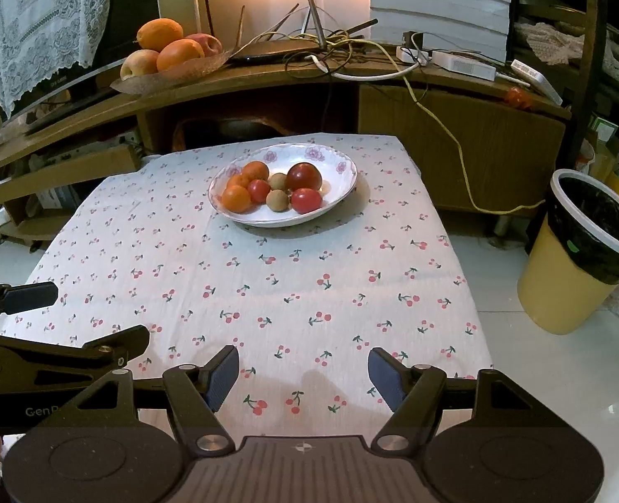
What's the depth to the cloth at (303, 276)?

28.9 centimetres.

depth from camera for point (455, 118)

46.2 centimetres.

please estimate depth for point (494, 446)

4.5 centimetres.

Of point (519, 245) and point (547, 224), which one is farther from the camera?

Point (519, 245).

In terms of depth, which comes first from the camera: point (445, 291) or point (65, 192)?

Point (445, 291).

Estimate the true distance between point (65, 192) and the cloth at (303, 276).

81.3 centimetres.

Could you estimate how far point (268, 377) is from the camera?

21.8 centimetres.

